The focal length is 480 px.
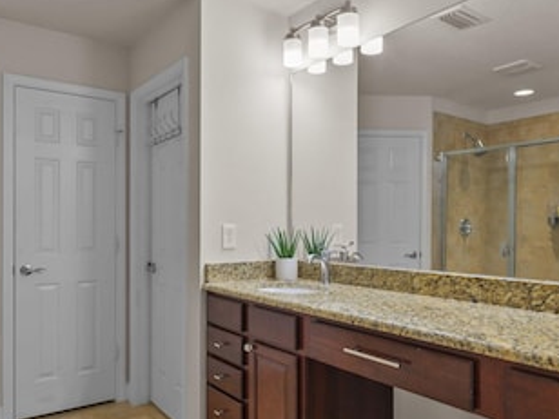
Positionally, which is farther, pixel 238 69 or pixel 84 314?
pixel 84 314

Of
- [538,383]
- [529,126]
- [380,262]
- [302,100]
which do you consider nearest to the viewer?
[538,383]

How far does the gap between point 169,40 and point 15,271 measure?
158 cm

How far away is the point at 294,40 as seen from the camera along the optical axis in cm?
249

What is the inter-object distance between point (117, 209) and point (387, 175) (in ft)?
5.85

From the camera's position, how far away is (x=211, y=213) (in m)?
2.33

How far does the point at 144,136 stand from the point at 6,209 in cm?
92

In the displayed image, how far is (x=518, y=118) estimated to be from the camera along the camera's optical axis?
67.2 inches

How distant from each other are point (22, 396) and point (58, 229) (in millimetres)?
998

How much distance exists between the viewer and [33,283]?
2.77 meters

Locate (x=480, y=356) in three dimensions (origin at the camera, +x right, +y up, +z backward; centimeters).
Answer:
(49, -37, -118)

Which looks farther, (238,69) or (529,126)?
(238,69)

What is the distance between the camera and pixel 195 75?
7.79 ft

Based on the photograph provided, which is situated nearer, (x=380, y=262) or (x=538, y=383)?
(x=538, y=383)

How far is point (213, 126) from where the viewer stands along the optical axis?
2.35 m

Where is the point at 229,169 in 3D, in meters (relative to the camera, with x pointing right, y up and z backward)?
(-0.25, 0.19, -2.40)

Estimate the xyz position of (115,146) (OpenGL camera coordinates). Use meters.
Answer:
(-1.06, 0.40, -3.07)

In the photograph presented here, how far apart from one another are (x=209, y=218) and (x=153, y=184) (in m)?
0.86

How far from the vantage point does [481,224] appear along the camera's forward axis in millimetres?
1781

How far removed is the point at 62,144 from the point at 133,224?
64cm

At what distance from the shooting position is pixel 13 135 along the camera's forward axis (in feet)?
8.98

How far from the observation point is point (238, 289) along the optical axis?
2.15 m

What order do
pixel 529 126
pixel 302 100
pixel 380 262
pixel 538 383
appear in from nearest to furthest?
pixel 538 383 → pixel 529 126 → pixel 380 262 → pixel 302 100
